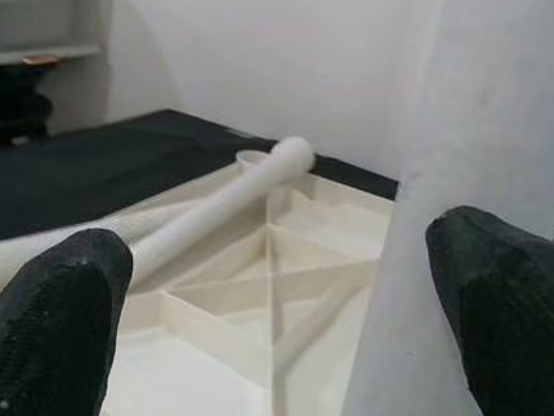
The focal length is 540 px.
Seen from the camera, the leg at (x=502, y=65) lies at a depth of 9 cm.
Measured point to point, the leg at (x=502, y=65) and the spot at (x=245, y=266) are 40 cm apart.
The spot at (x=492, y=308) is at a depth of 8 cm.
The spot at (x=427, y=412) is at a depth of 11 cm.
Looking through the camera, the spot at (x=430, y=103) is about 10 cm away.
